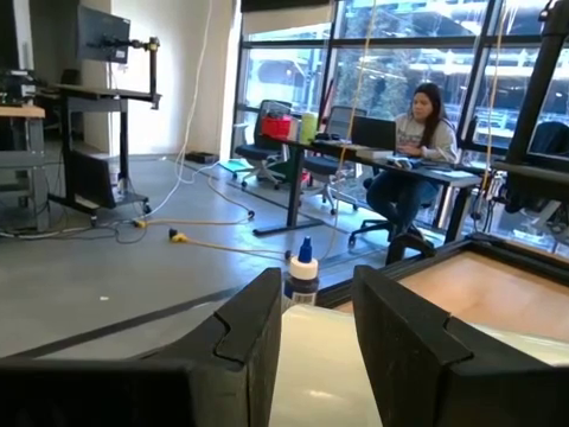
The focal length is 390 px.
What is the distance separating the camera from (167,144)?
204.35 inches

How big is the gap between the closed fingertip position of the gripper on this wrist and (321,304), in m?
0.386

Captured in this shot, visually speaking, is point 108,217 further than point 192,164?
No

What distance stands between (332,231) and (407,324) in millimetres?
3423

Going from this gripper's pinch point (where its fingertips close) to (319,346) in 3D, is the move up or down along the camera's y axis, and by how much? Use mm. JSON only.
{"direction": "down", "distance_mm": 39}

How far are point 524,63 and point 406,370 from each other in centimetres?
376.6

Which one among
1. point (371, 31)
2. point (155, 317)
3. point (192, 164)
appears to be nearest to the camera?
point (155, 317)

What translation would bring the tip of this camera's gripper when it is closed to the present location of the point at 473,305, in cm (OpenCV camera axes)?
(25.9, 10.9, 43.4)

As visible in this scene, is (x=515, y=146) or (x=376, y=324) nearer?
(x=376, y=324)

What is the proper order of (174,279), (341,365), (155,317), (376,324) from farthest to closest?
(174,279)
(155,317)
(341,365)
(376,324)

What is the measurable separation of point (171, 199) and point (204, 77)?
6.963 ft

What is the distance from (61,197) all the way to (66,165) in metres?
0.271

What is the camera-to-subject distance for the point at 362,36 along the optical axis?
396.2 cm

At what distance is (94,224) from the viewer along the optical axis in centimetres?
297.3

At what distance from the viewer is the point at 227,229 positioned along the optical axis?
10.615 feet

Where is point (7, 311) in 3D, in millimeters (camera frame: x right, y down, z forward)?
(-1365, 482, 1834)

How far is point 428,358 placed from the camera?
0.203 feet

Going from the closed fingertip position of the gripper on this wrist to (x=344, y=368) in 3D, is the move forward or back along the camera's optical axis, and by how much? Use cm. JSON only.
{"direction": "forward", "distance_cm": 5.1}

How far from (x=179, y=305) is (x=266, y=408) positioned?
2.125 m

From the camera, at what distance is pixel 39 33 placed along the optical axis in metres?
4.019

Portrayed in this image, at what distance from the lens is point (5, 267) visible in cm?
221.5

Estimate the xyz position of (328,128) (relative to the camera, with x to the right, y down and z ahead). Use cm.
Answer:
(41.9, -80.4, 366.6)

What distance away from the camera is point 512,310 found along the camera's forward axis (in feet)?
1.795

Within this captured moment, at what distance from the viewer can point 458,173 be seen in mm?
2087

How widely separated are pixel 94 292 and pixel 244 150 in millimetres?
2907

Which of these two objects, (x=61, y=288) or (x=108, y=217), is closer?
(x=61, y=288)

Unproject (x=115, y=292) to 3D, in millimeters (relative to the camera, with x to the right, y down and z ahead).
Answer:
(-946, 441, 2111)
